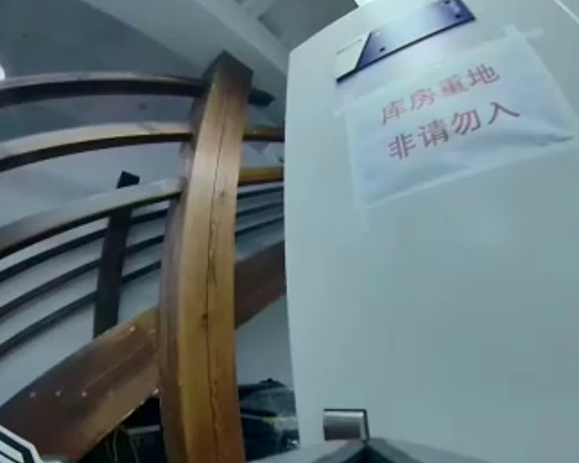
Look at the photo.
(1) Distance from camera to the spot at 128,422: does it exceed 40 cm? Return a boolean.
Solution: True
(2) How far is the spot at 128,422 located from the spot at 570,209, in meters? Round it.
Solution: The distance is about 1.29 m.
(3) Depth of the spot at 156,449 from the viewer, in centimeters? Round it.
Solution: 80 cm or so.
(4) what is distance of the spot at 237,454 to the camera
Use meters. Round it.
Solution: The depth is 0.51 m.
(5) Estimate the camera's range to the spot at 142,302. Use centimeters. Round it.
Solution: Roughly 179 cm.
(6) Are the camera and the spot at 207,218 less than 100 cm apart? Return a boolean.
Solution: True
